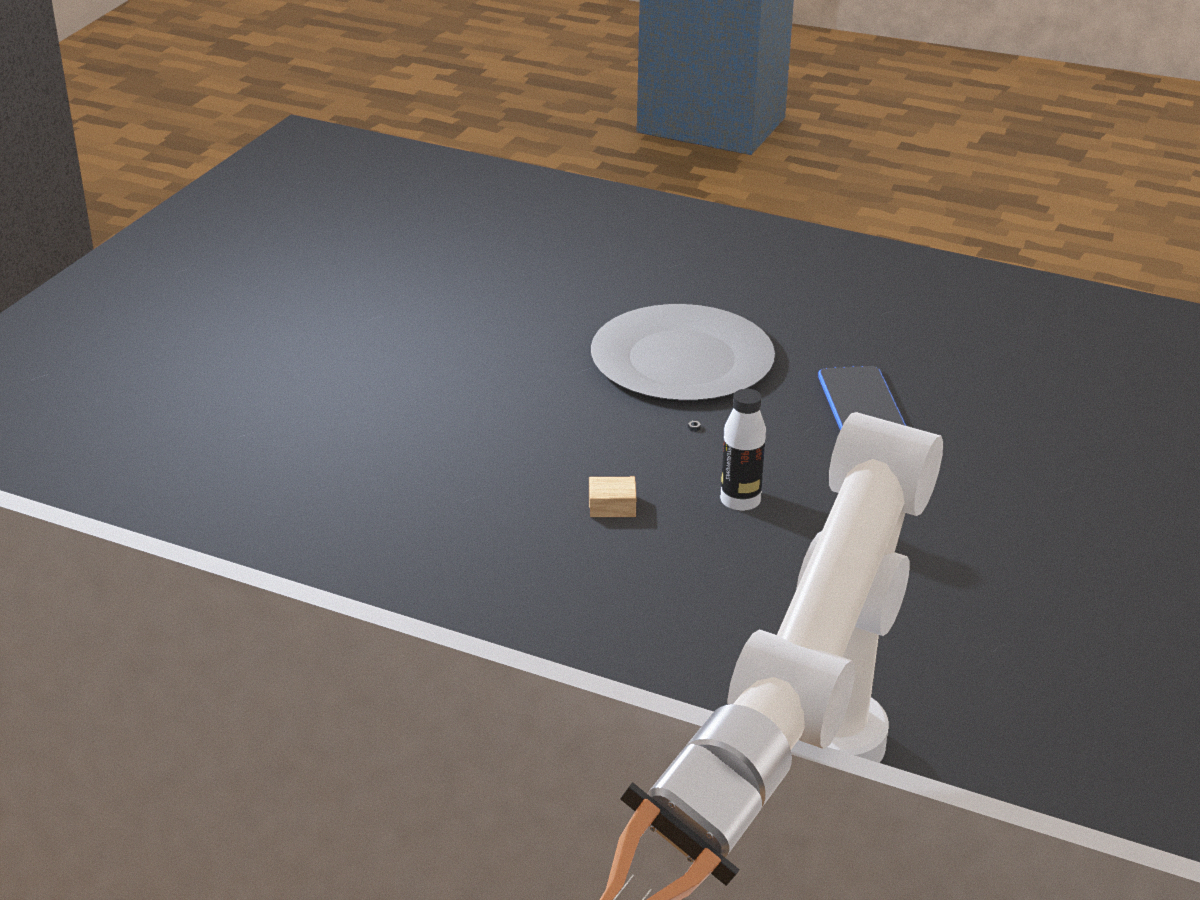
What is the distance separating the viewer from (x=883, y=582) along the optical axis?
5.009ft

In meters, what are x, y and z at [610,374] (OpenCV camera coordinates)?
(0.013, -0.092, 2.188)

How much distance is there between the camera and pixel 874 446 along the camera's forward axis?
1.53 metres

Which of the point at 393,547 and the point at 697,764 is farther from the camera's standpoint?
the point at 393,547

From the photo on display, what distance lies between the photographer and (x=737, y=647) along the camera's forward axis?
1.79m

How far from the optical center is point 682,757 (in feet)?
4.28

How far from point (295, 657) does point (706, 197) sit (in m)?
3.17

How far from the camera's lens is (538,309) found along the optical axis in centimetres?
234.5

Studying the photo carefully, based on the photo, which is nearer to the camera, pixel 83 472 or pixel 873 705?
pixel 873 705

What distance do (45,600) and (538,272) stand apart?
36.05 inches

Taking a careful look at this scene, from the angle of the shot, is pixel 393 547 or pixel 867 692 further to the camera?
pixel 393 547

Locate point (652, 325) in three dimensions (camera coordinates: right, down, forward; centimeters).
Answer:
(6.7, -15.9, 229.7)

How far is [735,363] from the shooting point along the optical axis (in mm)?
2230

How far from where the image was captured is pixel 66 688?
179.0 centimetres

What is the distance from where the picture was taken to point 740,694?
4.570ft

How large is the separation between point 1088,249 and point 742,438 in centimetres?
272.8

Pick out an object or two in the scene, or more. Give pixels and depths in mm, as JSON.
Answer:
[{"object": "plate", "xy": [682, 351], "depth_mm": 2253}, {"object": "phone", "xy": [859, 393], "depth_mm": 2169}]

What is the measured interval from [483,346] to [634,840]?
1104 mm
